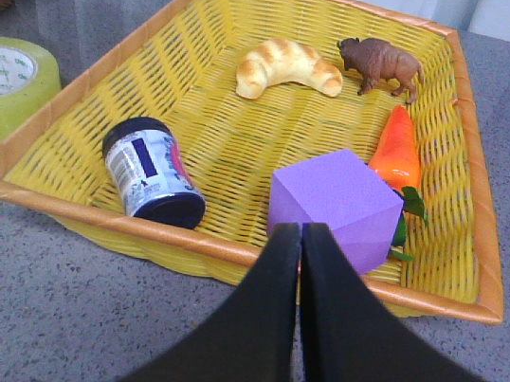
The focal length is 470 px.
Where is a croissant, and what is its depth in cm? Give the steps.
Location: (281, 60)
Opposite edges: (237, 68), (336, 66)
Span in pixels = √((336 − 237)² + (68 − 66)²) = 99 px
Actual span ≈ 10.3 cm
Distance from the camera = focal length × actual span ÷ span in pixels = 470 × 10.3 ÷ 99 = 48.9 cm
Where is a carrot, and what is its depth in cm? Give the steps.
Location: (394, 161)
Opposite edges: (374, 152), (416, 145)
Span in pixels = √((416 − 374)² + (152 − 145)²) = 43 px
Actual span ≈ 3.5 cm
Distance from the camera = focal length × actual span ÷ span in pixels = 470 × 3.5 ÷ 43 = 38.3 cm
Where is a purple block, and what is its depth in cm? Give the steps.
Location: (332, 188)
Opposite edges: (273, 175), (394, 229)
Span in pixels = √((394 − 273)² + (229 − 175)²) = 133 px
Actual span ≈ 8.4 cm
Distance from the camera = focal length × actual span ÷ span in pixels = 470 × 8.4 ÷ 133 = 29.7 cm
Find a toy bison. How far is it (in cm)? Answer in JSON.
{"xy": [375, 59], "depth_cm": 46.7}
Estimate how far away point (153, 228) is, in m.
0.23
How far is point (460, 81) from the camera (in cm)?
43.8
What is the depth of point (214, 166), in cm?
37.5
